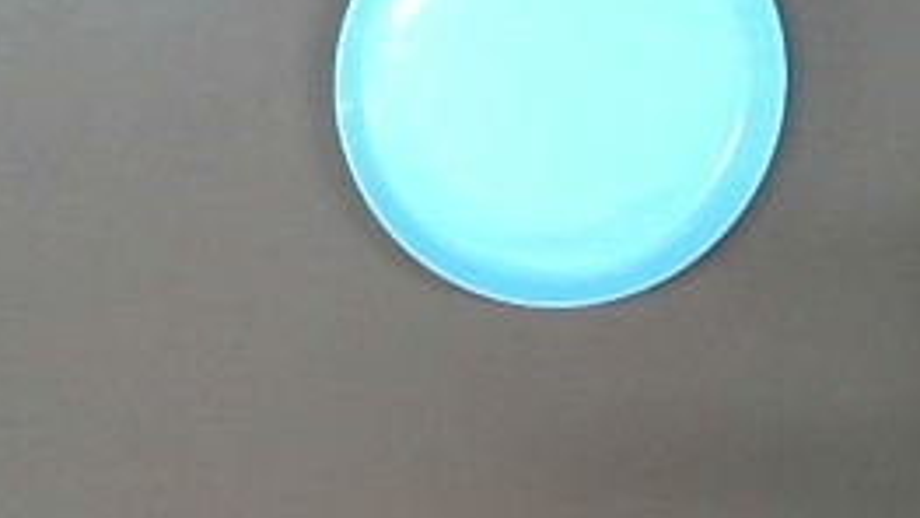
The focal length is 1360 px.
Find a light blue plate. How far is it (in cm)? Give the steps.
Location: (561, 40)
Edge pixels: (337, 80), (785, 80)
Span in the image = 785 - 337 = 448 px
True span ~ 18.5 cm
Depth = focal length * true span / span in the image = 1360 * 18.5 / 448 = 56.2 cm
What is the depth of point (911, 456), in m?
0.59
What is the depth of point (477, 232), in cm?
58.8
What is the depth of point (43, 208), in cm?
61.3
